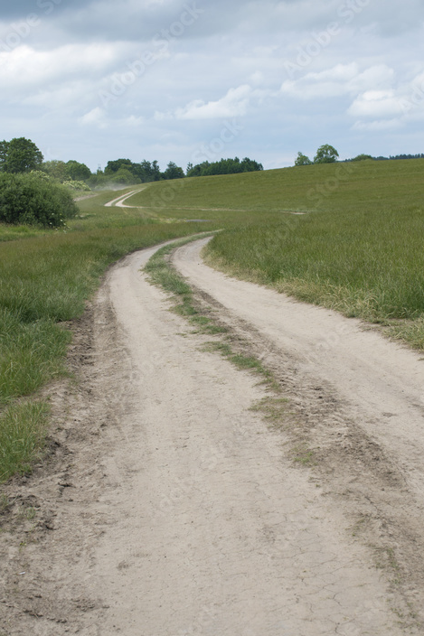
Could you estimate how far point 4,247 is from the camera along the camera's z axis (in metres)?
23.7

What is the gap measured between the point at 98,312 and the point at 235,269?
5.07 metres

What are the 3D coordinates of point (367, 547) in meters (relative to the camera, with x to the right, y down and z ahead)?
(0.79, 1.17, 2.89)

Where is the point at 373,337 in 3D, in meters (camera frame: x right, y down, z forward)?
(2.07, 0.25, 7.41)

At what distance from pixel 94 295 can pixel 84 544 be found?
10.6 meters

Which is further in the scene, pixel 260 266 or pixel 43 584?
pixel 260 266

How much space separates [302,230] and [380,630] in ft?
63.8

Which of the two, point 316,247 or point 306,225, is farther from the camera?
point 306,225

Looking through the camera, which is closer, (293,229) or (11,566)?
(11,566)

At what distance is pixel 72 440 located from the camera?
492cm

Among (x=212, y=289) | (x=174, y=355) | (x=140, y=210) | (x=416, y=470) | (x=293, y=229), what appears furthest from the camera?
(x=140, y=210)

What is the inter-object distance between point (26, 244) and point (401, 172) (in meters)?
64.0

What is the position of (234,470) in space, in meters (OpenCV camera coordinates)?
(0.16, 1.05, 3.97)

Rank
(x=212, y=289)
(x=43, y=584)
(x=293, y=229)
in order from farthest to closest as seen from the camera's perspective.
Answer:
(x=293, y=229) → (x=212, y=289) → (x=43, y=584)

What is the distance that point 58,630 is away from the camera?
8.45 feet

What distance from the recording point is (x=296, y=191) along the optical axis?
7226 cm

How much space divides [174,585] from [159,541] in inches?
17.4

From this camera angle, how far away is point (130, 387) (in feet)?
20.6

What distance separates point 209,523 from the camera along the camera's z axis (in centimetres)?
331

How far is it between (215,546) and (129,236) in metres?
28.0

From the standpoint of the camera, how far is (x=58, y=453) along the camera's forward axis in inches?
181

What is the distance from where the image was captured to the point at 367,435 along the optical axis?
170 inches

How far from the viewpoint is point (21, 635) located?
8.41 ft
